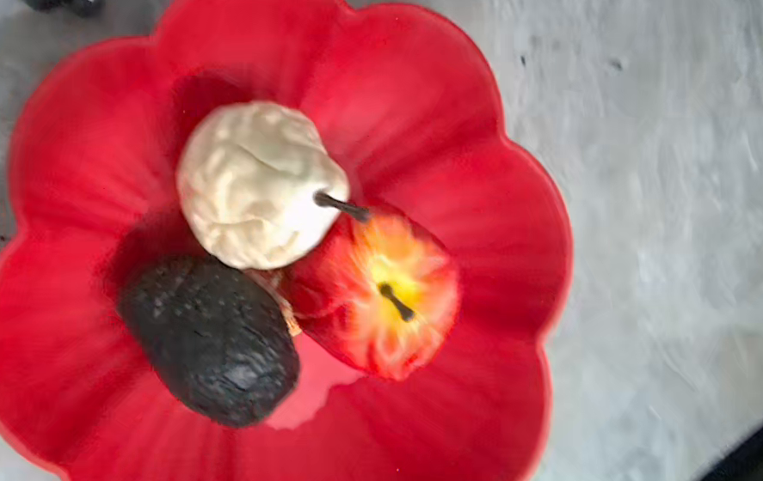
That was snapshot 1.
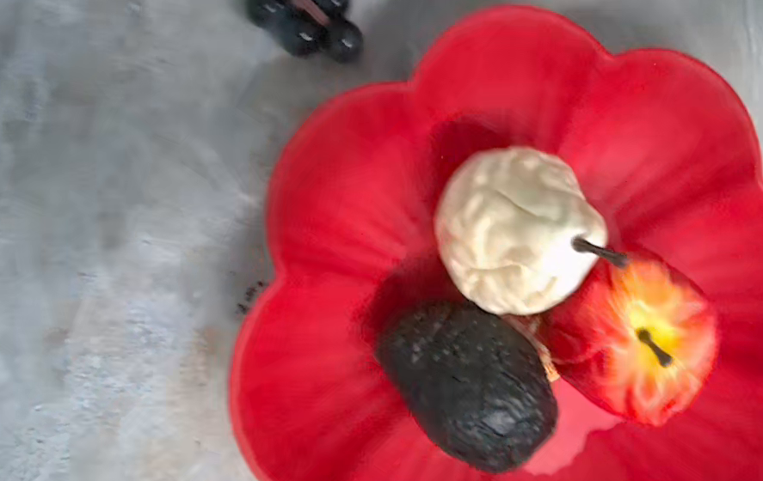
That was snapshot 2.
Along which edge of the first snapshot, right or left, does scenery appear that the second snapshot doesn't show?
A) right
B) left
A
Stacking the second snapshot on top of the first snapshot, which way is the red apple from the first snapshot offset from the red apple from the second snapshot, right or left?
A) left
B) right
A
